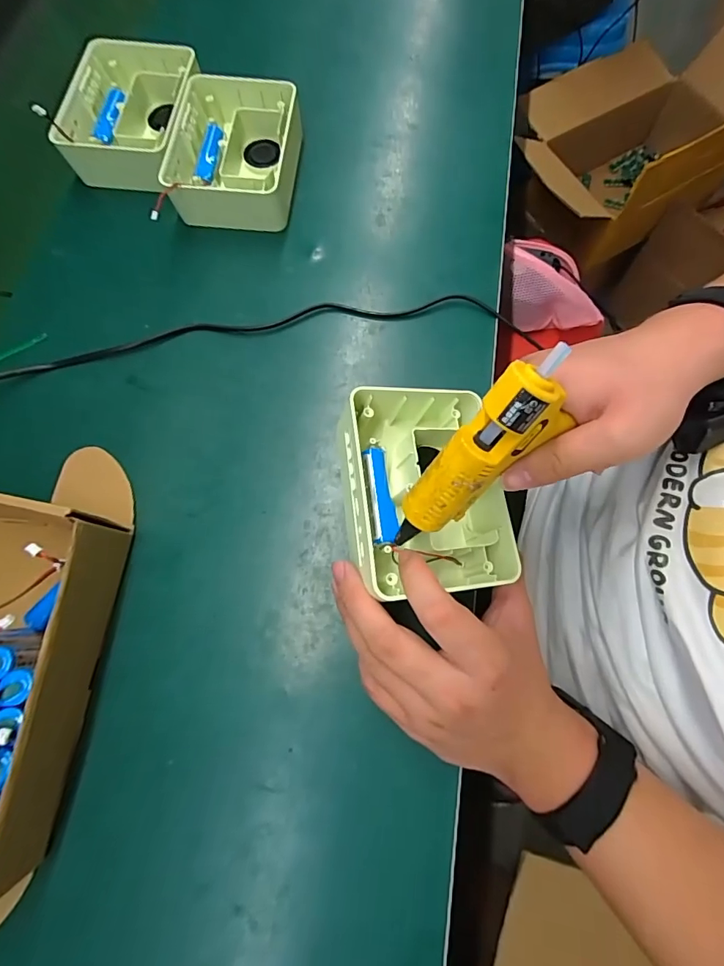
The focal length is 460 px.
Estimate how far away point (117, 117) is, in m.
0.43
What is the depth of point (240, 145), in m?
0.43
